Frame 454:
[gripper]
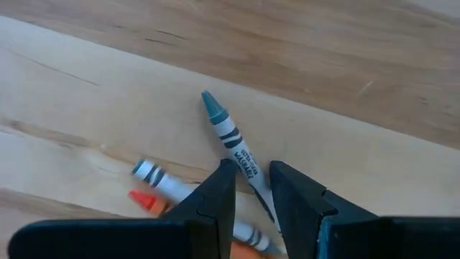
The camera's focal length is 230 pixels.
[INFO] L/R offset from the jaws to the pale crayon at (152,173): Left: 49 mm.
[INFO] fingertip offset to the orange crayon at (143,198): Left: 57 mm, down: 19 mm, forward: 2 mm.
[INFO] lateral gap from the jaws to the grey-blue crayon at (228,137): Left: 13 mm.
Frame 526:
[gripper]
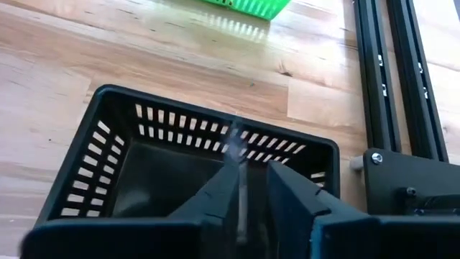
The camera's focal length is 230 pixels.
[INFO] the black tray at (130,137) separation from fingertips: 107 mm.
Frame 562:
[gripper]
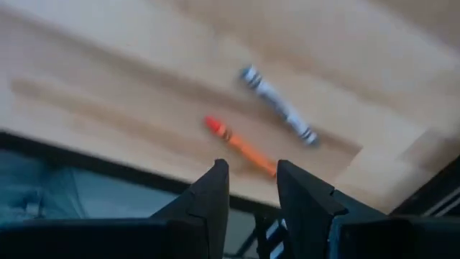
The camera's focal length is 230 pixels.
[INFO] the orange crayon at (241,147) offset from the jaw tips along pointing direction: 82 mm.
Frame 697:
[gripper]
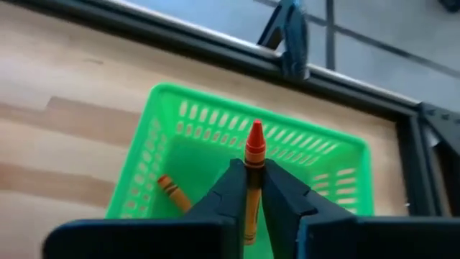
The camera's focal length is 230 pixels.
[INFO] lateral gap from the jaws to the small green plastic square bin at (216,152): Left: 25 mm.
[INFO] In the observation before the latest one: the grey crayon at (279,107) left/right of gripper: Right.
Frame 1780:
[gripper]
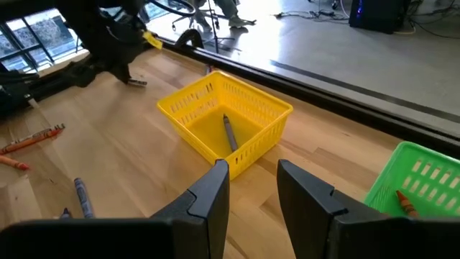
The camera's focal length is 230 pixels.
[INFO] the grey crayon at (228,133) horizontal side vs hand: Left.
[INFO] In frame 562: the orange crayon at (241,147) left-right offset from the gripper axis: Left: 5 mm.
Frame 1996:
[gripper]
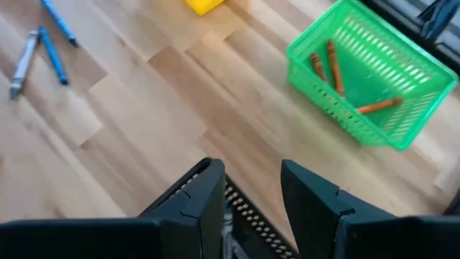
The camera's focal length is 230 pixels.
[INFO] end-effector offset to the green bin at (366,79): Right: 160 mm, up: 11 mm, forward: 207 mm.
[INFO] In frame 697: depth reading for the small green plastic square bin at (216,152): 191 mm.
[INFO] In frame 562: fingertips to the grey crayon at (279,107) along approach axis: 75 mm.
